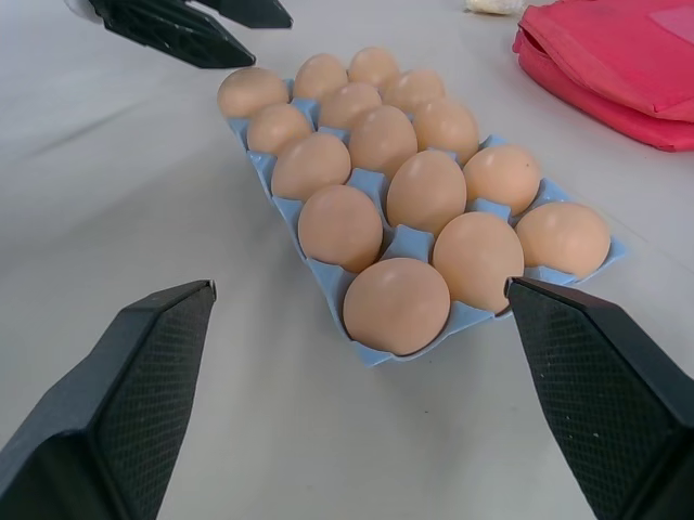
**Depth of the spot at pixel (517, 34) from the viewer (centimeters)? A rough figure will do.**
41 cm

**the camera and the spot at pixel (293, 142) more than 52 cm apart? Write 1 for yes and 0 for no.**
0

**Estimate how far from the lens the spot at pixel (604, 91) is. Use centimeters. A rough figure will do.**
34 cm

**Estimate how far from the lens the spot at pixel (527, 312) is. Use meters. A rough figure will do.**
0.09 m

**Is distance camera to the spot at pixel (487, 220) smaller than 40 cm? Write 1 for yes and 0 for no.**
1

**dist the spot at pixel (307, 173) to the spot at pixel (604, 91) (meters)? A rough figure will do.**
0.27 m

